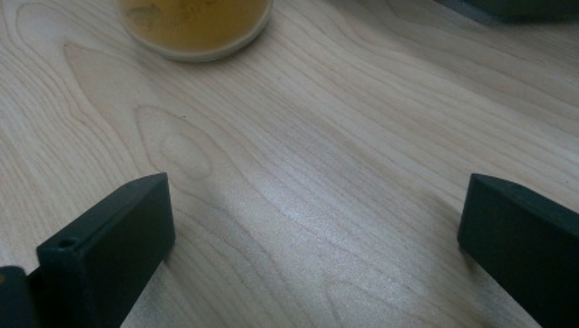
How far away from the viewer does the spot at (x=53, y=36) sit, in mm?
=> 128 millimetres
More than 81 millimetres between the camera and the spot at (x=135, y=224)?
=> no
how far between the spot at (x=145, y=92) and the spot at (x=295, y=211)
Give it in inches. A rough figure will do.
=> 3 inches
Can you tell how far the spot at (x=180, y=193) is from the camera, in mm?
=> 93 millimetres
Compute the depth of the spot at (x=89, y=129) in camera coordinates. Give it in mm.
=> 105 millimetres
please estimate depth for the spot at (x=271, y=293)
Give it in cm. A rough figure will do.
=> 8 centimetres
